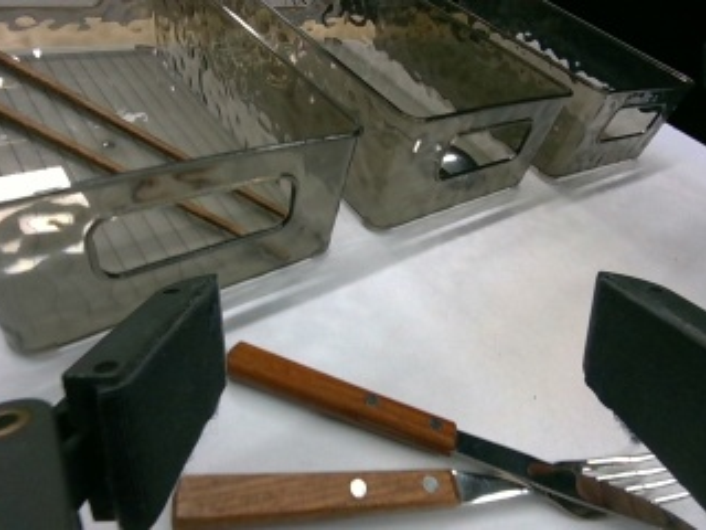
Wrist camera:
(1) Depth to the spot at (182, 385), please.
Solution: 7.8 centimeters.
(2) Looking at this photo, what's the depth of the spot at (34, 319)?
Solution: 17.6 centimeters.
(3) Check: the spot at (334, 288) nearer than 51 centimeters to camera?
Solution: Yep.
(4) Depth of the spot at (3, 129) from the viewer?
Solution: 27.6 centimeters.
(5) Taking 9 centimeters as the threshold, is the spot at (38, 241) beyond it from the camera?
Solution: Yep.
